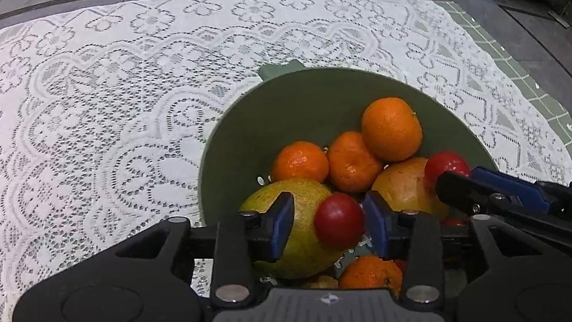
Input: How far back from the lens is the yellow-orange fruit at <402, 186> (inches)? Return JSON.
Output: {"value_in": 8.4}
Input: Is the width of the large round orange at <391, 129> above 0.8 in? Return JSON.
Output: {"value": true}
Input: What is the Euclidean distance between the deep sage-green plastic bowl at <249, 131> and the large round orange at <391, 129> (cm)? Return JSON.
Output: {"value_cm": 9.7}
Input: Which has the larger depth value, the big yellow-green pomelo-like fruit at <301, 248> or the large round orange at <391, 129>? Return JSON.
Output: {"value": "large round orange"}
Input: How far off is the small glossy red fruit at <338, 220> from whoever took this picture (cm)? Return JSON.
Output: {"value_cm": 16.3}
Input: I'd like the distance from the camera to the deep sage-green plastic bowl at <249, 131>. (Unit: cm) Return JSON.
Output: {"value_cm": 20.8}
